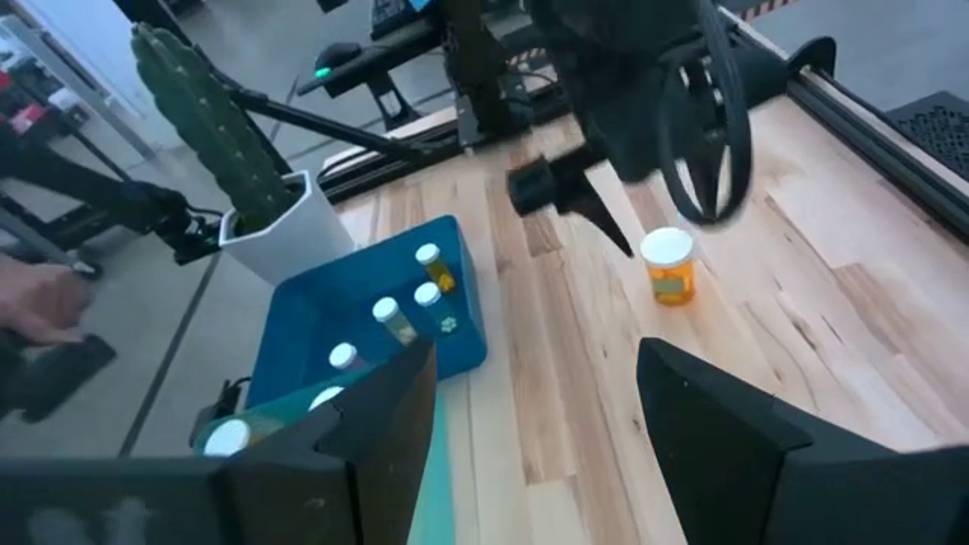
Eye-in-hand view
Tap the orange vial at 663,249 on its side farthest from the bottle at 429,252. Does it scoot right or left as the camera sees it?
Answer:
Left
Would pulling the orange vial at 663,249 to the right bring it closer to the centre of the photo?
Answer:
No
